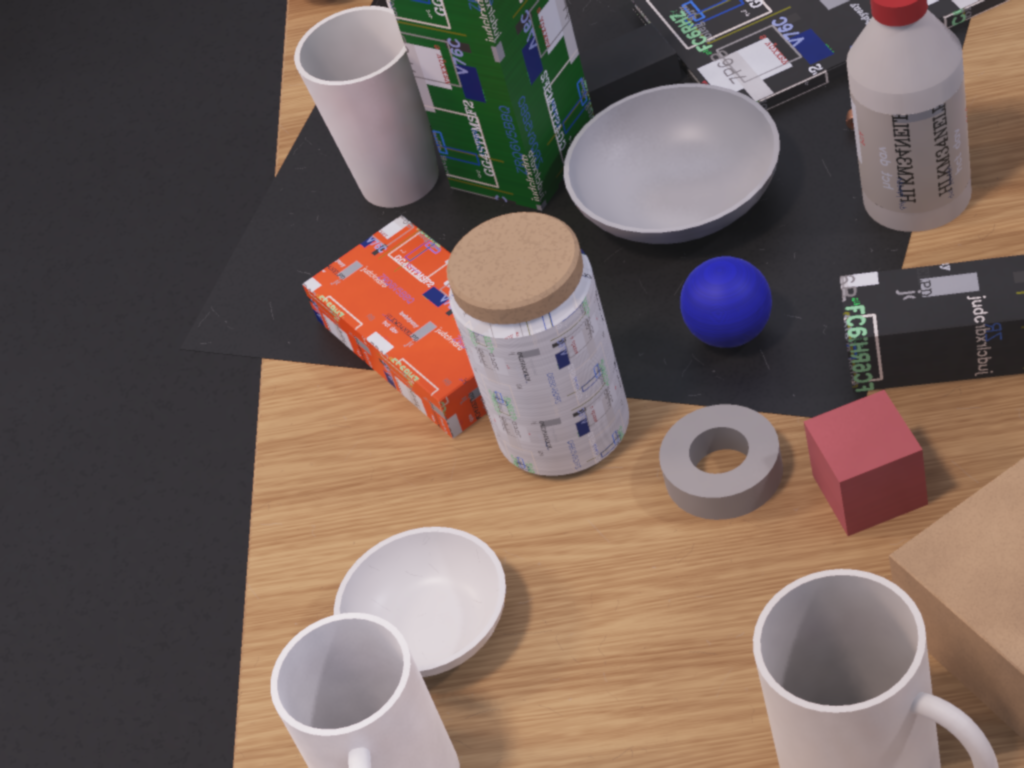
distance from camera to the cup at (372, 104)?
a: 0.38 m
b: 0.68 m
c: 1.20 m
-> c
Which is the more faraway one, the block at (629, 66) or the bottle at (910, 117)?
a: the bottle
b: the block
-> b
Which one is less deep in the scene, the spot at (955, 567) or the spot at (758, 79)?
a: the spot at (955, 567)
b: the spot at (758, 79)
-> a
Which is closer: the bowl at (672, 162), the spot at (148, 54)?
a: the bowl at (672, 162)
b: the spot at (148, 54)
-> a
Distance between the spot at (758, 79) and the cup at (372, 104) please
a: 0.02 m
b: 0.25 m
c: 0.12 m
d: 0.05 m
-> b
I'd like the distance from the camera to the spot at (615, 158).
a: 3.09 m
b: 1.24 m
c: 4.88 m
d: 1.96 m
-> b
